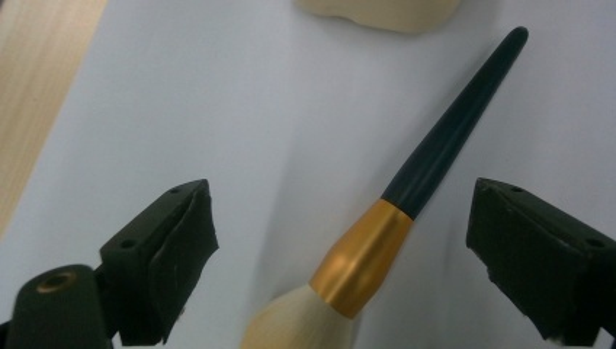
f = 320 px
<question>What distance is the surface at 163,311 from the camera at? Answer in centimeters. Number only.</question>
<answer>6.7</answer>
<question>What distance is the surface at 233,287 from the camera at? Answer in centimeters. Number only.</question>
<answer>14.7</answer>
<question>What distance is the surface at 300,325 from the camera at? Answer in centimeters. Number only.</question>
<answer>10.9</answer>
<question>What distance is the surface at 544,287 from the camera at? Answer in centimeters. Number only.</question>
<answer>6.8</answer>
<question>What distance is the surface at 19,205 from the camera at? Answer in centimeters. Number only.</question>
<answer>16.8</answer>
